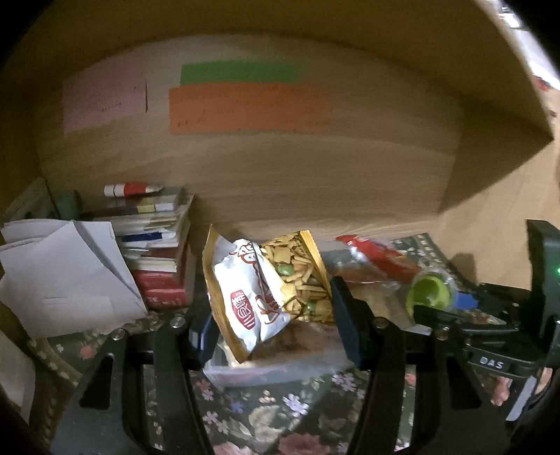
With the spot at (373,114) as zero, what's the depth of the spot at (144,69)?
roughly -9.3 cm
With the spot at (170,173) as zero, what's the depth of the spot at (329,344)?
roughly -9.9 cm
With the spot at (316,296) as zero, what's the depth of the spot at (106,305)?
roughly 7.0 cm
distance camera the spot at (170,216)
roughly 20.8 cm
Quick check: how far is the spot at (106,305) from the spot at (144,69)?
roughly 27.8 cm
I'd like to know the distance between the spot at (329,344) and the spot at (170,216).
roughly 19.7 cm
